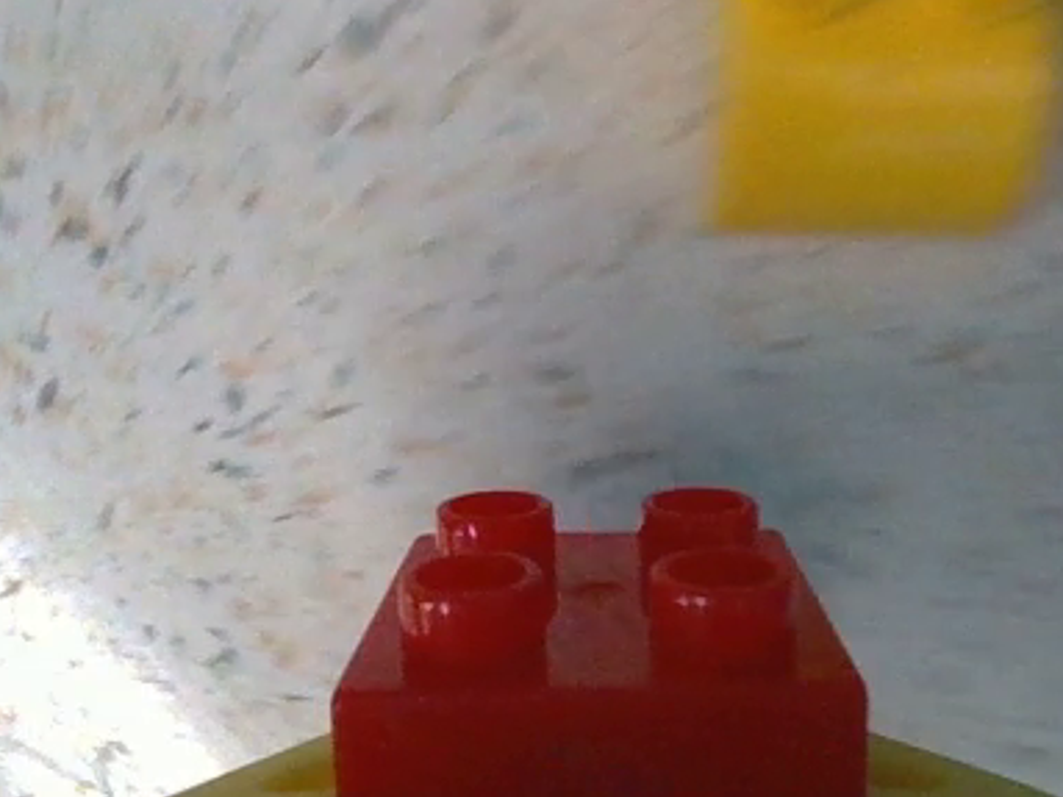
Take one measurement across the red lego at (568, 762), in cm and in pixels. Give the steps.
Physical span ≈ 3.0 cm
Endpoints: (337, 762), (864, 762)
Apparent span = 864 - 337 = 527 px
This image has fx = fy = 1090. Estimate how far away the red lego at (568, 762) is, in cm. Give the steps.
Depth = focal length × physical span / apparent span = 1090 × 3.0 / 527 = 6.2 cm
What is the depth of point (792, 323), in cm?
12.3
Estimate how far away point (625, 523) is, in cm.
12.5
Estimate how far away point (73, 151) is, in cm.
12.0
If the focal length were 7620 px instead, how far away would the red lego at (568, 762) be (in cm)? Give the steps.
Depth = focal length × physical span / apparent span = 7620 × 3.0 / 527 = 43.4 cm
